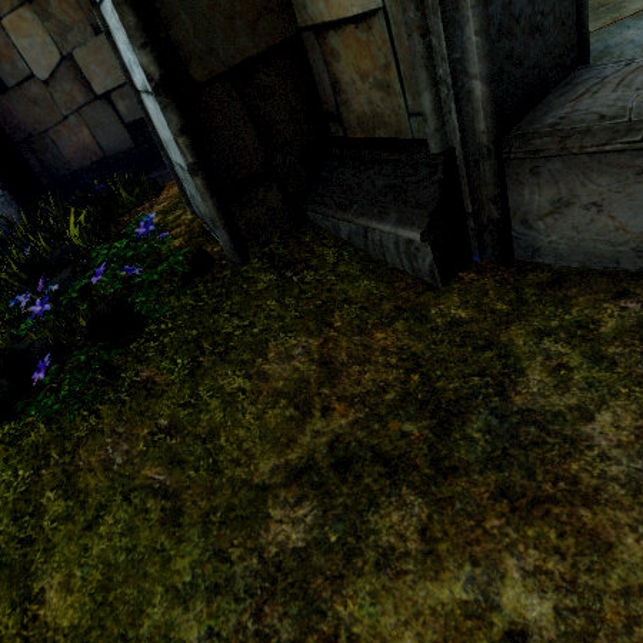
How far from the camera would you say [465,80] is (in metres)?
1.64

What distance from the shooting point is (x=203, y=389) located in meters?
1.83

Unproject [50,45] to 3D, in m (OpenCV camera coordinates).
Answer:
(-2.41, -2.46, 4.11)

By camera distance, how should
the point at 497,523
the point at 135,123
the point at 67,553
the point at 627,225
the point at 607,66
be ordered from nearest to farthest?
the point at 497,523 < the point at 67,553 < the point at 627,225 < the point at 607,66 < the point at 135,123

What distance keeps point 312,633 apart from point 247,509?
41cm

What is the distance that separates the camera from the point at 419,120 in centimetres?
193

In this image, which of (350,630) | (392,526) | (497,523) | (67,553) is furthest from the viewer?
(67,553)

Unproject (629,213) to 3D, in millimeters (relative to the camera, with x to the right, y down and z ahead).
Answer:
(1066, -371, 1602)

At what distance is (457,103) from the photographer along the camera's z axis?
1.69 m

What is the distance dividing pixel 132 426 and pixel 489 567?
135 centimetres

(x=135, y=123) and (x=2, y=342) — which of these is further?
(x=135, y=123)

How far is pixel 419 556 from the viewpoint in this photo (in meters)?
1.19

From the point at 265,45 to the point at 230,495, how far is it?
6.42 ft

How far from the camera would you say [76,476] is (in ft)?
5.47

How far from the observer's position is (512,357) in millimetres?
1612

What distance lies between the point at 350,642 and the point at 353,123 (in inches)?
83.2

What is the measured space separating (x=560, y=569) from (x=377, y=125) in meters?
1.86

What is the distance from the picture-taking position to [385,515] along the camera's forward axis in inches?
51.3

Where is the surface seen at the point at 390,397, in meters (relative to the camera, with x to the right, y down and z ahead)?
(0.25, 0.28, 1.63)

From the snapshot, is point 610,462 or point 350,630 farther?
point 610,462

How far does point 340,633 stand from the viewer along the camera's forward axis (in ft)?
3.64

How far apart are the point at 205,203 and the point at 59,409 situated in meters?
1.11

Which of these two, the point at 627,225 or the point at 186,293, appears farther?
the point at 186,293
